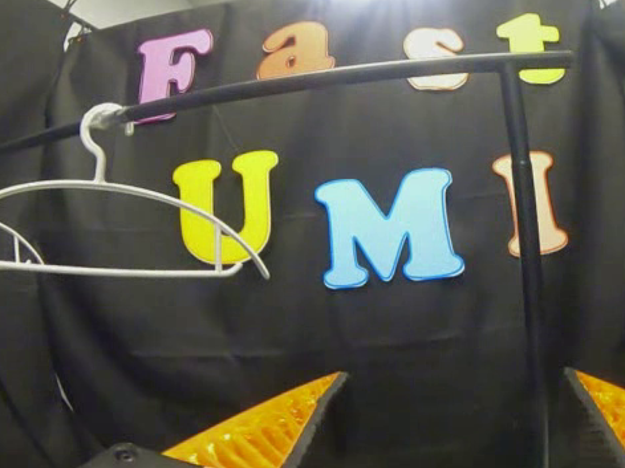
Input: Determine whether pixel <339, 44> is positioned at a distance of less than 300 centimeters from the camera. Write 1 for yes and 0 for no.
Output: 1
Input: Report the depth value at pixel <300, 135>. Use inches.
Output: 44.1 inches.
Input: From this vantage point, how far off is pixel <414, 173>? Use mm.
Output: 1050 millimeters.
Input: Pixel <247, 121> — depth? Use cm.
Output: 115.5 centimeters.
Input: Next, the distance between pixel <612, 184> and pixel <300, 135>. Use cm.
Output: 84.6 centimeters.
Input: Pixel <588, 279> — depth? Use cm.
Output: 90.3 centimeters.
